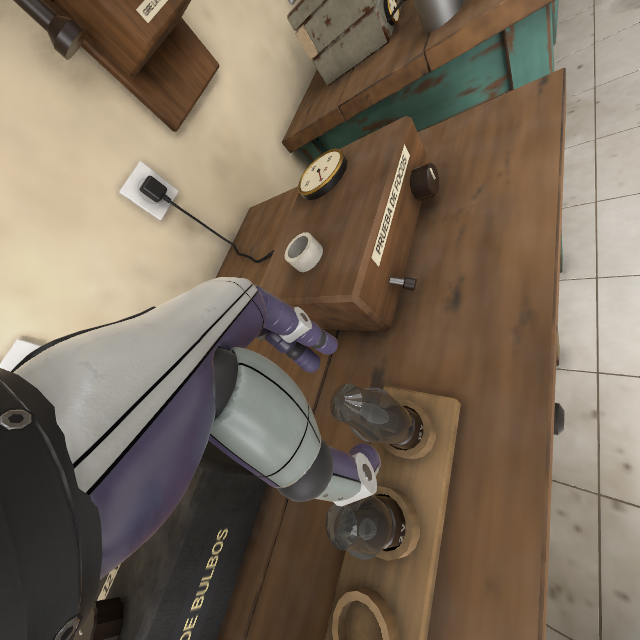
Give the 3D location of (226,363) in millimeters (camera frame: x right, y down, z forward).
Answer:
(-27, 12, 81)

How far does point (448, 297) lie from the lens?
292mm

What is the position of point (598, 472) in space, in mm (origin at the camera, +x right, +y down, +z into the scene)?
(742, 406, 752)

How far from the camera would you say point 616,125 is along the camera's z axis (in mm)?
1122

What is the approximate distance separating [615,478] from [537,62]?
982 millimetres

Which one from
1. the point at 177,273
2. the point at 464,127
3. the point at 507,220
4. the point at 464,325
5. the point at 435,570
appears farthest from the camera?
the point at 177,273

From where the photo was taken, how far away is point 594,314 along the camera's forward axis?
0.903 meters

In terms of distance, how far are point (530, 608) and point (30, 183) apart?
2.543 feet

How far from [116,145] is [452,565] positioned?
30.96 inches

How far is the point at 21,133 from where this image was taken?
0.453 meters

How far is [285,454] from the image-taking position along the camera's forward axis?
8.5 cm

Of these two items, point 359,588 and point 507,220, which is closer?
point 359,588

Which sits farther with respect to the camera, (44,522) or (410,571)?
(410,571)

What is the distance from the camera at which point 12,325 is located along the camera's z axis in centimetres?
44.8

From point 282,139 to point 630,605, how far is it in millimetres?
1454

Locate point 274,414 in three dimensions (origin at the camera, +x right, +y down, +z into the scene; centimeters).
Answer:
(-1.3, 2.7, 8.2)

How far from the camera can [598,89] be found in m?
1.238

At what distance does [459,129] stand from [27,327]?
2.393 feet

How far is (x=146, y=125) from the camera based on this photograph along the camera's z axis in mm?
583

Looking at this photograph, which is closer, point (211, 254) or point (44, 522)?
point (44, 522)

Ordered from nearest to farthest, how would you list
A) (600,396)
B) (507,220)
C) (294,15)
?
(507,220) → (294,15) → (600,396)

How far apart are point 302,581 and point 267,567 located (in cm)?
4.9

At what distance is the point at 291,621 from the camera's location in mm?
248
